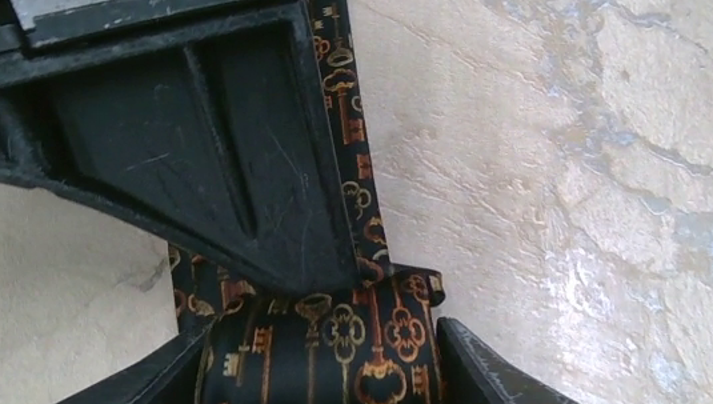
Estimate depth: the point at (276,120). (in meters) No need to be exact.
The depth is 0.13 meters.

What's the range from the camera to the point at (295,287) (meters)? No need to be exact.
About 0.14 meters.

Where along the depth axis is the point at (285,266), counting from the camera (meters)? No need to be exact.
About 0.14 meters from the camera.

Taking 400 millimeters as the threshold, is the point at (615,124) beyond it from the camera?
nope

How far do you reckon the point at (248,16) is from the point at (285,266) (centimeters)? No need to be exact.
I get 6 centimeters.

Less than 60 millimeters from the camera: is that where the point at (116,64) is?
nope

